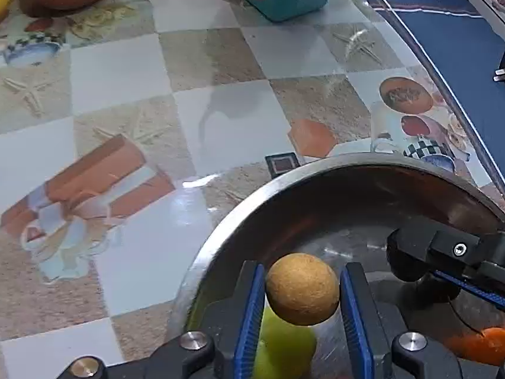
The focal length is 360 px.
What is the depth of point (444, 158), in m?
0.265
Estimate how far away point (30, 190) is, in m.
0.164
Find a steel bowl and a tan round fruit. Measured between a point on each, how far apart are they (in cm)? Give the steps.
Steel bowl: at (335, 209), depth ≈ 20.4 cm
Tan round fruit: at (302, 290), depth ≈ 11.2 cm
Gap across the image ≈ 2.6 cm
Depth gap = 20.4 - 11.2 = 9.2 cm
Total distance = sqrt(gap across the image^2 + depth gap^2) = sqrt(2.6^2 + 9.2^2) = 9.6 cm
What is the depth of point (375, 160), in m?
0.201
